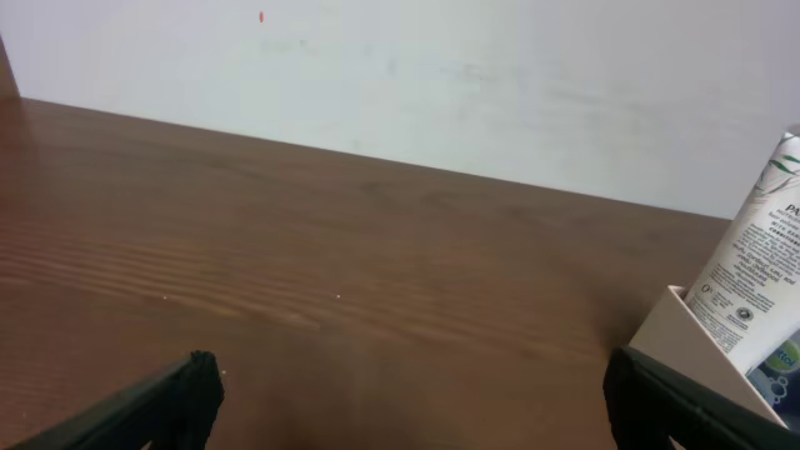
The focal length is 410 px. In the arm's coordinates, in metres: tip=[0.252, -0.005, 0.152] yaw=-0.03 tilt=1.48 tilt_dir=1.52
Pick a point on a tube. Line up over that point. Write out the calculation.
Tube: at (758, 268)
Going straight down, the gripper lands: below the picture
Offset right in the picture ≈ 0.212 m
Offset up in the picture ≈ 0.121 m
Picture right, in the arm's axes = (cos(yaw), sin(yaw)) = (cos(-0.03), sin(-0.03)) = (1.000, -0.030)
Picture up, in the arm's axes = (-sin(yaw), cos(yaw)) = (0.030, 1.000)
Move = offset right × picture right + offset up × picture up = 0.212 × (1.000, -0.030) + 0.121 × (0.030, 1.000) = (0.216, 0.115) m
New position = tip + move = (0.252, -0.005) + (0.216, 0.115) = (0.468, 0.110) m
Length of the move = √(0.216² + 0.115²) = 0.245 m
Already lined up (within 0.02 m)? 0.245 ≥ 0.02, so no
